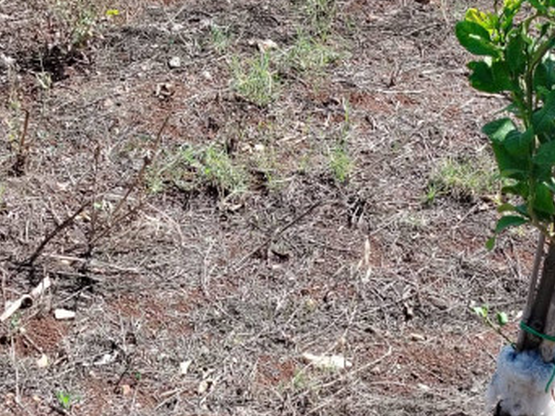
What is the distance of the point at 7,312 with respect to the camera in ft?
10.7

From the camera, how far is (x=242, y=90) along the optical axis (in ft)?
13.5

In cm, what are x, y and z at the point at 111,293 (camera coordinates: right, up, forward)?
(-48, -25, 337)

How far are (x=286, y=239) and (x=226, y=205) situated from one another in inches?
9.2

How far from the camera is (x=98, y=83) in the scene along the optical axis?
416cm

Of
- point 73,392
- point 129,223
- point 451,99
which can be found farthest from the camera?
point 451,99

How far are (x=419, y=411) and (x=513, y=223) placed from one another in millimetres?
869

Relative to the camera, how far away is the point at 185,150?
12.6 ft

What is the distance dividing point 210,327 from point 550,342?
3.49ft

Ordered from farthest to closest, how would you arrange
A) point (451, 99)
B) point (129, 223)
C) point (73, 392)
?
point (451, 99), point (129, 223), point (73, 392)

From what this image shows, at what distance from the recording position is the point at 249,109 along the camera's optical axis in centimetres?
407

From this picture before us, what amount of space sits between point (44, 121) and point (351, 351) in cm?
140

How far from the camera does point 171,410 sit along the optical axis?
3.03 meters

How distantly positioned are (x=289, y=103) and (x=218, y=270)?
882 millimetres

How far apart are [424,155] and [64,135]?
3.94ft

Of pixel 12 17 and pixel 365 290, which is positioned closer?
pixel 365 290

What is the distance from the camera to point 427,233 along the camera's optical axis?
144 inches

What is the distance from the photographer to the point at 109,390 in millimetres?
3072

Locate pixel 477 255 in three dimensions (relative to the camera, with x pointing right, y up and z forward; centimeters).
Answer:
(61, -15, 359)

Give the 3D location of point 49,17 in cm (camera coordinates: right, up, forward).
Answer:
(-84, 70, 436)

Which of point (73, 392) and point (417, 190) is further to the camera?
point (417, 190)

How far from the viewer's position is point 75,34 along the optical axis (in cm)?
420
